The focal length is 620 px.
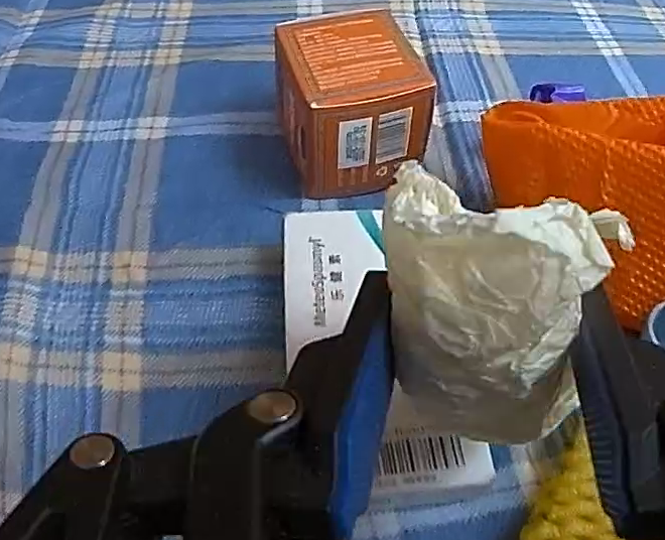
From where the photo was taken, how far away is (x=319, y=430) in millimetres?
85

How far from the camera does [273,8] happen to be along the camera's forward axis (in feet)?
0.946

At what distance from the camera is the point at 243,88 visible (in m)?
0.253

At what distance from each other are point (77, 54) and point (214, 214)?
12.3 centimetres

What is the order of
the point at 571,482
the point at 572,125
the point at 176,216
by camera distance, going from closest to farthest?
the point at 571,482 < the point at 572,125 < the point at 176,216

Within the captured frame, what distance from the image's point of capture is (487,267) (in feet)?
0.345

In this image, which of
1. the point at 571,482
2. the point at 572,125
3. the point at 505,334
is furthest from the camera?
the point at 572,125

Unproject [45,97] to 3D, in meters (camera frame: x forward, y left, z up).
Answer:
(0.248, 0.131, 0.067)

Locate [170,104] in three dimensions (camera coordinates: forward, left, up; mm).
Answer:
(247, 69, 65)

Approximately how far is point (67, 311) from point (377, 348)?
0.127 meters

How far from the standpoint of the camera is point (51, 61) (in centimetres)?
26.1

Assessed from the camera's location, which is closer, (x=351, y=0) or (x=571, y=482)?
(x=571, y=482)

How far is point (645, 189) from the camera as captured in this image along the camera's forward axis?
0.158 metres

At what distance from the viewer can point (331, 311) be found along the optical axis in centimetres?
17.3

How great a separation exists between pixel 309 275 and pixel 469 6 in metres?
0.196

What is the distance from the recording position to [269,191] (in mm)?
222

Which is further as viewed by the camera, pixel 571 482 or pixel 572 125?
pixel 572 125

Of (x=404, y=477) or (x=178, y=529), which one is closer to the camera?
(x=178, y=529)

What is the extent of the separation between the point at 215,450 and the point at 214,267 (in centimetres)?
12.6

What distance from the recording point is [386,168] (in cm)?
21.6

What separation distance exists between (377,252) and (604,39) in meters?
0.196

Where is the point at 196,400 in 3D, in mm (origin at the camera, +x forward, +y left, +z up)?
(177, 41, -39)

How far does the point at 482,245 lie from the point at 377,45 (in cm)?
12.1
